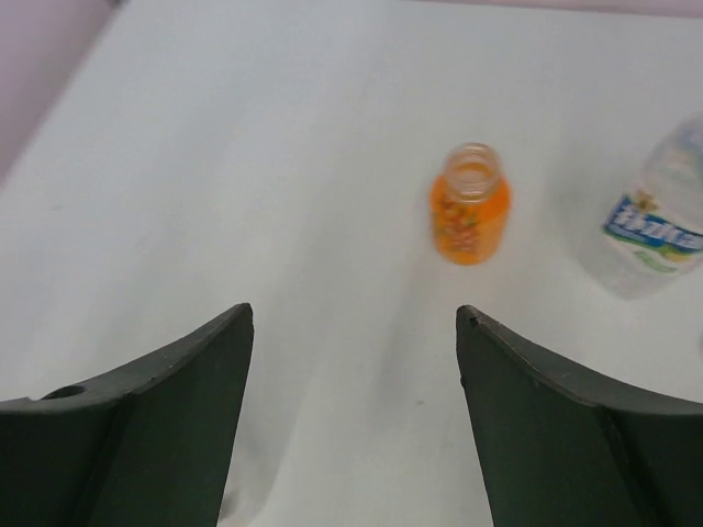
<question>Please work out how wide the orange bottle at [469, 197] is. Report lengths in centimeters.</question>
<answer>About 6.0 cm, judging by the image.</answer>
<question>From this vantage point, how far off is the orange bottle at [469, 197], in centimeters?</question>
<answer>30.9 cm or so.</answer>
